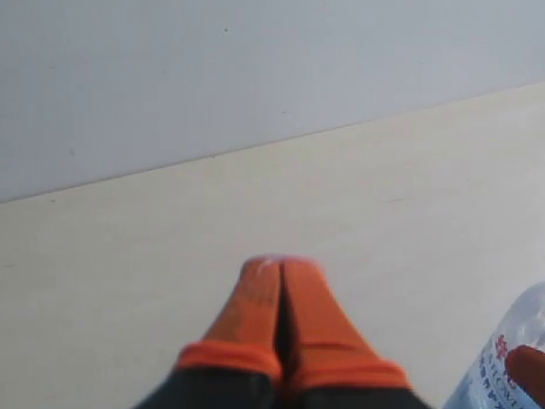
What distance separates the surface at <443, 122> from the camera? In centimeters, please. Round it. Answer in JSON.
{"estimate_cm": 84}

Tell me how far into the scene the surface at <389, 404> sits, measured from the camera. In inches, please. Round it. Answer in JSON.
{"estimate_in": 3}

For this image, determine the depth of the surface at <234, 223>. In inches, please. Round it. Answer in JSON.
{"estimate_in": 25}

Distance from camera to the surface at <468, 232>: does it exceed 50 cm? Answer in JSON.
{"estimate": true}

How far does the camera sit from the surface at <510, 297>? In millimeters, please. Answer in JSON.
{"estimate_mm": 606}

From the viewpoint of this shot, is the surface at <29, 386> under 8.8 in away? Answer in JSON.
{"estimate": false}

